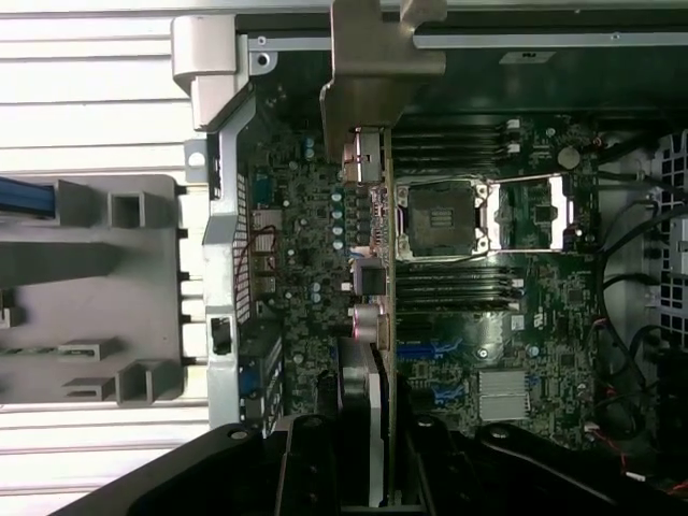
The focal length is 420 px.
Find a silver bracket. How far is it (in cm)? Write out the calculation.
Position in the image: (209, 54)
Endpoints: (173, 73), (248, 73)
Span in the image = 248 - 173 = 75 px
Physical span: about 4.0 cm
Depth = focal length * physical span / span in the image = 420 * 4.0 / 75 = 22.4 cm
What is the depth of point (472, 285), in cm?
37.3
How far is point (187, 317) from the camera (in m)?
0.393
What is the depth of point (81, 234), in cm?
38.1
